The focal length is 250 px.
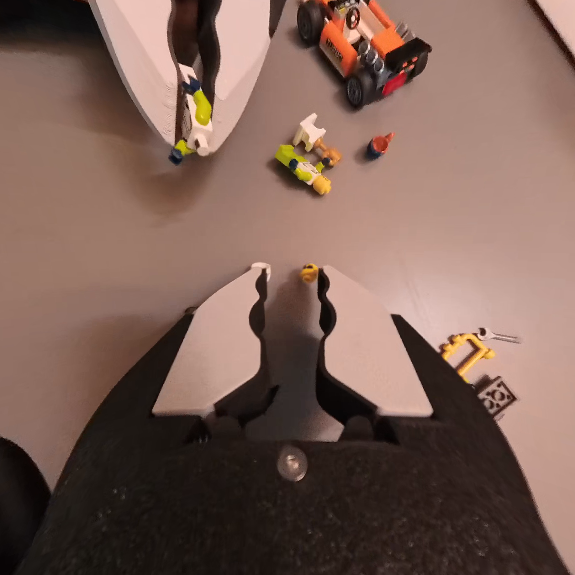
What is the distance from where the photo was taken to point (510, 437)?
0.15 metres

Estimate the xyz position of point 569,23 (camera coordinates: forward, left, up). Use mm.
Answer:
(188, -217, 203)

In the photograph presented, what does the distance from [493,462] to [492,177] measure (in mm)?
194

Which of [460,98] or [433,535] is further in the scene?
[460,98]

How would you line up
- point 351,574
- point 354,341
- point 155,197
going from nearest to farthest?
1. point 351,574
2. point 354,341
3. point 155,197

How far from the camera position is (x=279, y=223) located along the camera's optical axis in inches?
6.64

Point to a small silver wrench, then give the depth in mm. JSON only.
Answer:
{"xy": [498, 336], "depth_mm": 154}

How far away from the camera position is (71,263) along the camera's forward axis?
165mm

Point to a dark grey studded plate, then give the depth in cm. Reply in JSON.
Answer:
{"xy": [494, 400], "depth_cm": 14.5}

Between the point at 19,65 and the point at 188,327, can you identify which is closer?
the point at 188,327

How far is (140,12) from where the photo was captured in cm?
8.5

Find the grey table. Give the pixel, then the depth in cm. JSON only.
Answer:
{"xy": [122, 234], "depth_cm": 16.8}

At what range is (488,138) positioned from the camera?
0.584 ft

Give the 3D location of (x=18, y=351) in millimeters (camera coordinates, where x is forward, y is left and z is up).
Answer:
(156, 161, -38)

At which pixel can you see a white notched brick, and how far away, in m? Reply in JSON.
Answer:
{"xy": [309, 131], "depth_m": 0.164}

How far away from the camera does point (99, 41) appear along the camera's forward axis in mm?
191

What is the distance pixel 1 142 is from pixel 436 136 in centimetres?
30.3

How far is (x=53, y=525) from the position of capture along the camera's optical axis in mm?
46

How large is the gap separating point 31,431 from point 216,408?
0.16 meters

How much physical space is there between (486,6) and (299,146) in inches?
7.67

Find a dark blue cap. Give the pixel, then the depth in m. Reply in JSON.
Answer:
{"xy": [381, 145], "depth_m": 0.171}

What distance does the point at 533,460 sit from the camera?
0.476 feet
